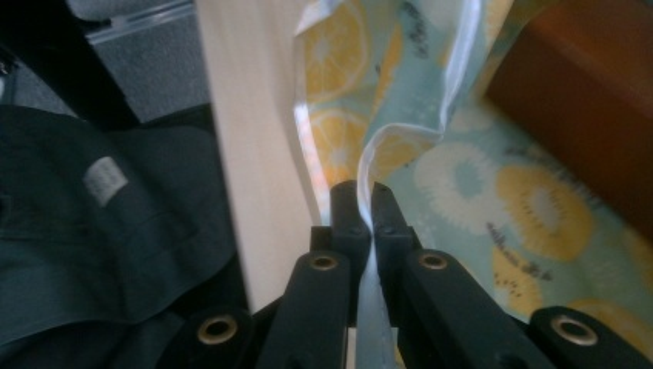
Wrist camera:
what depth is pixel (458, 257) at
(Unit: centimetres) A rough figure will do.
Answer: About 15 cm.
Need to know if pixel (604, 192) is further from the camera than pixel (173, 268).
Answer: Nope.
which one is more distant pixel (502, 131) or pixel (626, 186)
Answer: Pixel (502, 131).
What's the depth to pixel (510, 223)? (Unit: centimetres) A rough figure will do.
Answer: About 16 cm.
